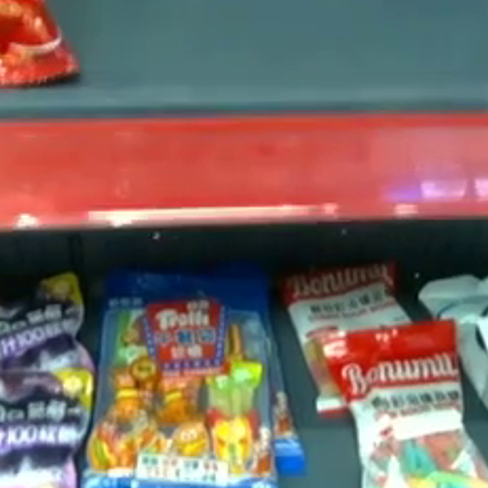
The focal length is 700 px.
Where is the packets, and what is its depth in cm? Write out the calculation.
Location: (182, 391)
Opposite edges: (98, 383), (275, 395)
Size in pixels = √((275 - 98)² + (395 - 383)²) = 177 px
Physical size ≈ 13.4 cm
Depth = focal length × physical size / size in pixels = 700 × 13.4 / 177 = 53.0 cm
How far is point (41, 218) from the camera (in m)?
0.24
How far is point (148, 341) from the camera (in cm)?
55.3
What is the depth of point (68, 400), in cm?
53.6
